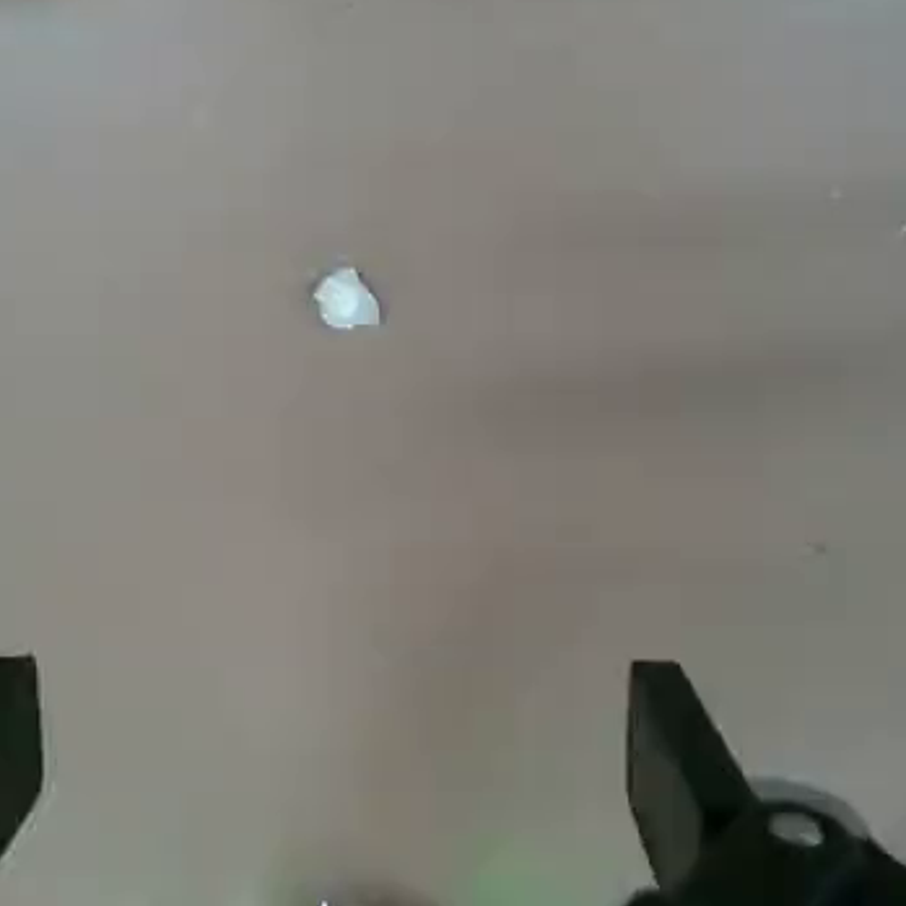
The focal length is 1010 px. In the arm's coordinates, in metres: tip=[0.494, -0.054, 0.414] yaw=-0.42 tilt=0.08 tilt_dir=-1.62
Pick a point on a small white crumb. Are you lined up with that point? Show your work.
Small white crumb: at (349, 299)
Going straight down, the gripper lands at: (368, 290)
Offset right in the image: about -0.011 m
Offset up in the image: about -0.005 m
Image right, in the arm's axes = (cos(yaw), sin(yaw)) = (cos(-0.42), sin(-0.42)) = (0.913, -0.408)
Image up, in the arm's axes = (-sin(yaw), cos(yaw)) = (0.408, 0.913)
Move = offset right * image right + offset up * image up = -0.011 * (0.913, -0.408) + (-0.005) * (0.408, 0.913) = (-0.012, 0.000) m
Target = tip + move = (0.494, -0.054) + (-0.012, 0.000) = (0.482, -0.054) m
Length of the move = sqrt((-0.012)^2 + 0.000^2) = 0.012 m
Lined up (within 0.02 m)? 0.012 < 0.02, so yes
